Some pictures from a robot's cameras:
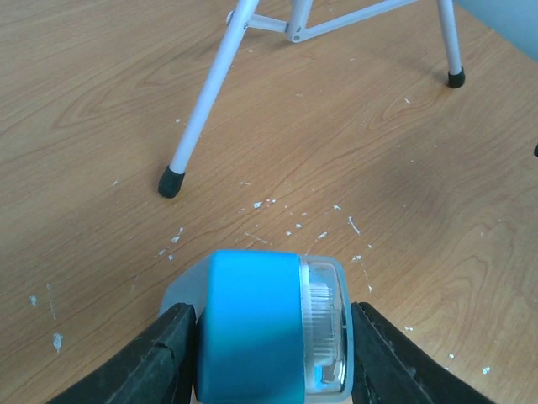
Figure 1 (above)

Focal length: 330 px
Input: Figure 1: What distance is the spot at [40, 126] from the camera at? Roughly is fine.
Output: 317mm
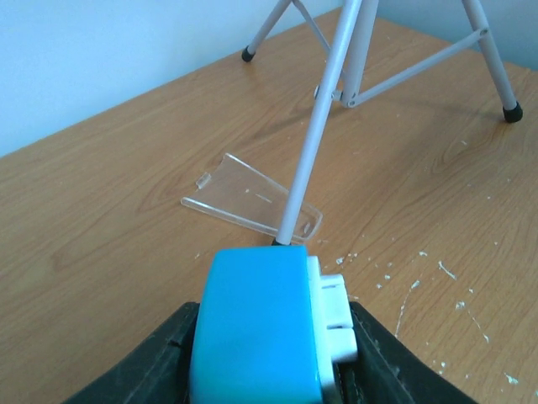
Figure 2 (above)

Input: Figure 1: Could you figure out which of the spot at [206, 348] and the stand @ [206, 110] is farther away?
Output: the stand @ [206, 110]
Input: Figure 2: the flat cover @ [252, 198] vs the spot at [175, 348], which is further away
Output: the flat cover @ [252, 198]
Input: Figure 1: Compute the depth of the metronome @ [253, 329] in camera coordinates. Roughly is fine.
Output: 79mm
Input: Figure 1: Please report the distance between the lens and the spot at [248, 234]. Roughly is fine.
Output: 302mm
